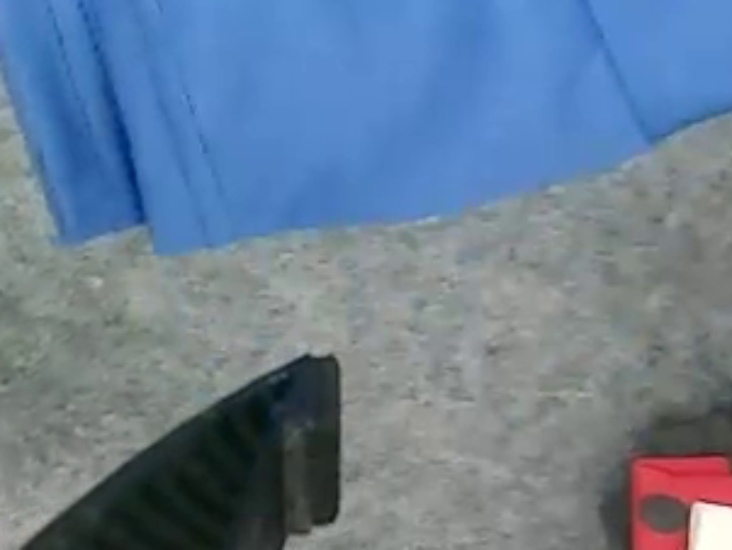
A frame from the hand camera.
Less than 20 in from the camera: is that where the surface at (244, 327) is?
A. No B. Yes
B

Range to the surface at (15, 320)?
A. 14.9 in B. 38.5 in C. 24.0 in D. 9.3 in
D

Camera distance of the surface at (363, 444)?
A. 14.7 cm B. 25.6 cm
B

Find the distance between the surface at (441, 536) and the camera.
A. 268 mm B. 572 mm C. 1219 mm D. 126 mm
A

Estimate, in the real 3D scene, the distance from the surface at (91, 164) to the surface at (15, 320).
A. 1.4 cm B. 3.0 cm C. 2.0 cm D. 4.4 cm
D

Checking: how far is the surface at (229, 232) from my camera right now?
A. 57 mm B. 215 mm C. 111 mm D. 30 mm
B

